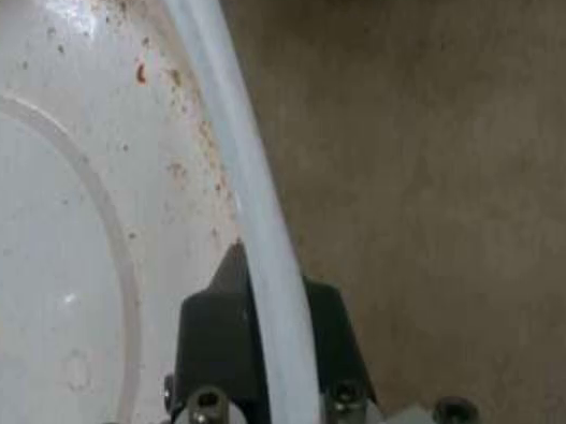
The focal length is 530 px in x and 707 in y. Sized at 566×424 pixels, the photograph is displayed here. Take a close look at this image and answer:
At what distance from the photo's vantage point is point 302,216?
2.484 feet

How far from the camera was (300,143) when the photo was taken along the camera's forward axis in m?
0.75

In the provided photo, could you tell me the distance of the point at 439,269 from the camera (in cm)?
70.7

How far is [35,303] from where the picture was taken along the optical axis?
0.16 m

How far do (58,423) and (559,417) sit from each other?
66.5 centimetres

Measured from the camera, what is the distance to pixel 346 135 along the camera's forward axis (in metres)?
0.73

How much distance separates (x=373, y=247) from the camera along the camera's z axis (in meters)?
0.73

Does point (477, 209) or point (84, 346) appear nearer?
point (84, 346)

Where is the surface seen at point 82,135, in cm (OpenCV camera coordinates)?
(-6.2, -1.8, 15.8)

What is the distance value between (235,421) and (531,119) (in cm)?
66.8

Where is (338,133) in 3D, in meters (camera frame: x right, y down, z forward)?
(0.075, -0.079, 0.736)

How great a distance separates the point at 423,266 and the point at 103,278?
1.981ft

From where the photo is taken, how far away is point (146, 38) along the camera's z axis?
0.499 ft

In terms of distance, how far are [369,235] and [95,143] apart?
601 millimetres

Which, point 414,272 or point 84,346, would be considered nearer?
point 84,346

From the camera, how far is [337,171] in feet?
2.42

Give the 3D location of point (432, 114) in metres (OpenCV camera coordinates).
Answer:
(0.188, -0.093, 0.703)

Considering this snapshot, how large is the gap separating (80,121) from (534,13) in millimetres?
642

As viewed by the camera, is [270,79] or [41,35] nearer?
[41,35]

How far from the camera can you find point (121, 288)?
0.16 meters

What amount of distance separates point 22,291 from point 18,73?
52mm
